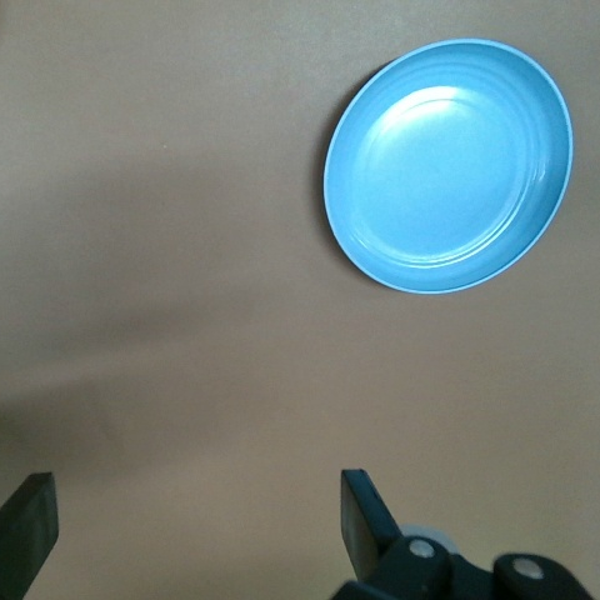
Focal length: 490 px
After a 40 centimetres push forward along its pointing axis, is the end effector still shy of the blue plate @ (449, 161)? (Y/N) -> N
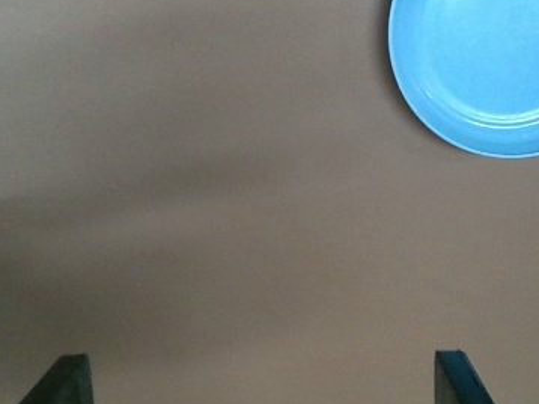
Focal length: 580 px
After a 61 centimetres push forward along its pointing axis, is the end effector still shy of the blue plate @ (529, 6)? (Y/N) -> N
